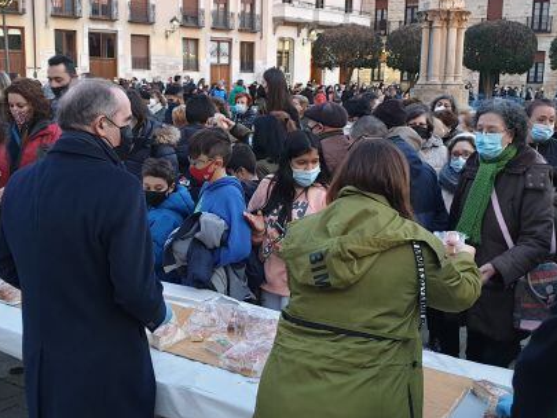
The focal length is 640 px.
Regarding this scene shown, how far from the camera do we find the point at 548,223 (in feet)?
10.0

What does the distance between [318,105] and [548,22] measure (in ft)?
126

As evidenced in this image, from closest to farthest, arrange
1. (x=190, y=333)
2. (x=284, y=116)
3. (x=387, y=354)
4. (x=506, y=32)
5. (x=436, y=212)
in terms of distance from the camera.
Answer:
(x=387, y=354)
(x=190, y=333)
(x=436, y=212)
(x=284, y=116)
(x=506, y=32)

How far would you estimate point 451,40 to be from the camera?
1607 cm

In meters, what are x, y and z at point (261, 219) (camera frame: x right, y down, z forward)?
(-0.09, 0.05, 3.45)

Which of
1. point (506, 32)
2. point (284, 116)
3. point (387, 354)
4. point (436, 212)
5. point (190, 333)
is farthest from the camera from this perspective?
point (506, 32)

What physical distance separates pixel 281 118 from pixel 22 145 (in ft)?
8.13

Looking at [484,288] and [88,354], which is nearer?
[88,354]

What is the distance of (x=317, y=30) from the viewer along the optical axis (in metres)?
36.9

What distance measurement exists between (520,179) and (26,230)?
224 cm

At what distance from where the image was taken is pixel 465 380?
2.58 metres

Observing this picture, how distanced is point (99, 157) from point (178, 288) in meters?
1.57

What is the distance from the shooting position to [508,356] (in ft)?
11.1

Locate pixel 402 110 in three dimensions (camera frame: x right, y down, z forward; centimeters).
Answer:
(100, -79, 517)

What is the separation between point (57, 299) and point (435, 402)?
1.40 m

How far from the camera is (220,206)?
11.2 feet

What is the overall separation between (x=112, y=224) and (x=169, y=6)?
30051mm

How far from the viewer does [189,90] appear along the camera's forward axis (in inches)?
499

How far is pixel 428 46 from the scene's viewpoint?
16.2m

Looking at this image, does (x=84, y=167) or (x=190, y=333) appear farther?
(x=190, y=333)

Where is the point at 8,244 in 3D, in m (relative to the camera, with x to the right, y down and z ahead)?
(-1.01, 0.13, 2.37)

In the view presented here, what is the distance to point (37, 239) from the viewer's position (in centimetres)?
213

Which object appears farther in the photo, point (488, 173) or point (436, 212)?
point (436, 212)
